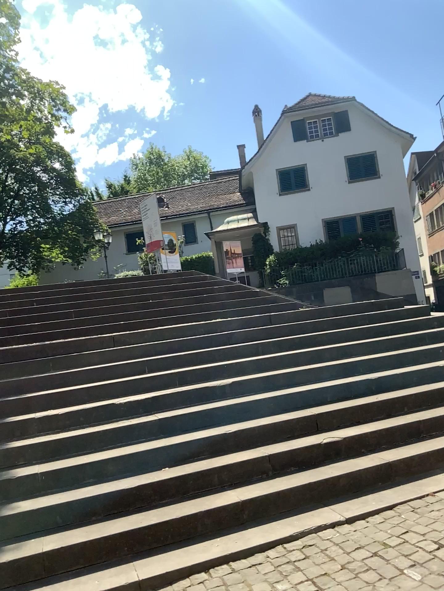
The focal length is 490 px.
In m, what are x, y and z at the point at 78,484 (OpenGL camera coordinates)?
(-0.99, -1.32, -3.40)

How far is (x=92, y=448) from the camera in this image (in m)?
3.79

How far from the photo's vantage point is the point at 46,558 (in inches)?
110

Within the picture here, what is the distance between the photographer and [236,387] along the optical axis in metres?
4.80

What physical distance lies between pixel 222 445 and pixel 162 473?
558mm

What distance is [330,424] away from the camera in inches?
164

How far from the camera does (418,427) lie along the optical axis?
4.22 m

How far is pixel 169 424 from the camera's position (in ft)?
13.5

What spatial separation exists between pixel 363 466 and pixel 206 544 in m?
1.38

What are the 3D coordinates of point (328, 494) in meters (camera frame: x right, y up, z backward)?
(0.72, -1.37, -3.37)

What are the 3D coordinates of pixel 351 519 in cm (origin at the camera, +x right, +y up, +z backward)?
(79, -139, -303)

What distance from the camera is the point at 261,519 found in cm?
314

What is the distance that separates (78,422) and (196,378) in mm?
1275

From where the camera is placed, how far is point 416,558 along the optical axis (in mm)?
2521

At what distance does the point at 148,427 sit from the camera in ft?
13.4
